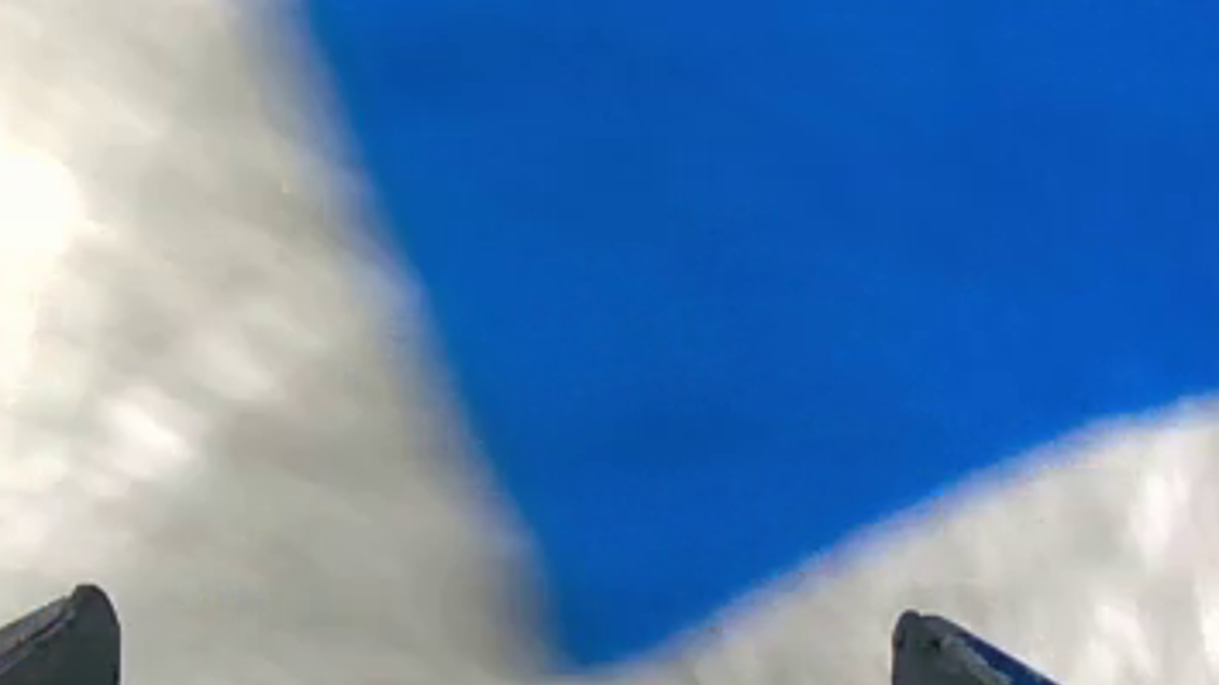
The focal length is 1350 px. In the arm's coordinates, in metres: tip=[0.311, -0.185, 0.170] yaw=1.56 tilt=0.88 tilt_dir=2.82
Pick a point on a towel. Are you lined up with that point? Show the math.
Towel: pixel (972, 91)
Spot straight below the gripper: (284, 516)
Error right in the picture ~ 0.156 m
Error up in the picture ~ 0.099 m
Picture right, in the arm's axes = (cos(yaw), sin(yaw)) = (cos(1.56), sin(1.56)) = (0.011, 1.000)
Picture up, in the arm's axes = (-sin(yaw), cos(yaw)) = (-1.000, 0.011)
Move = error right * picture right + error up * picture up = 0.156 * (0.011, 1.000) + 0.099 * (-1.000, 0.011) = (-0.097, 0.157) m
Goal = tip + move = (0.311, -0.185) + (-0.097, 0.157) = (0.214, -0.028) m
Length of the move = sqrt((-0.097)**2 + 0.157**2) = 0.185 m
Lined up (within 0.02 m)? 0.185 >= 0.02, so no
